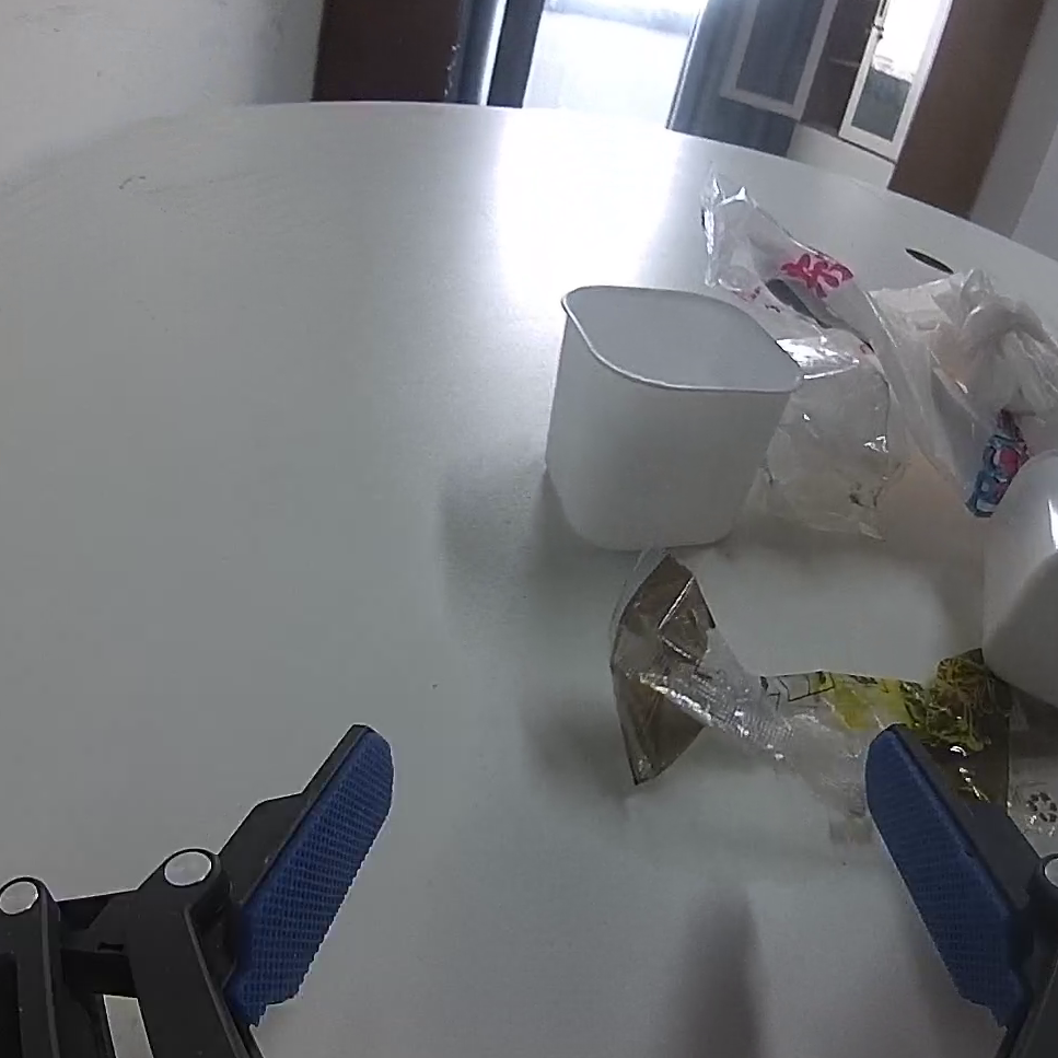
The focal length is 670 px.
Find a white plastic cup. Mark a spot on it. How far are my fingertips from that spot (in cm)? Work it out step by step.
Where the fingertips would meet: at (626, 735), depth ≈ 13.1 cm
White plastic cup: at (670, 396), depth ≈ 16.3 cm
Ahead = object depth - fingertip depth = 16.3 - 13.1 = 3.2 cm
Right of the fingertips ≈ 1.1 cm
Down from the fingertips ≈ -7.5 cm
Straight-line distance = sqrt(ahead^2 + right^2 + down^2) = sqrt(3.2^2 + 1.1^2 + (-7.5)^2) = 8.2 cm
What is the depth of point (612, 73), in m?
2.712
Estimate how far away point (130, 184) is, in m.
0.395
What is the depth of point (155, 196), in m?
0.372
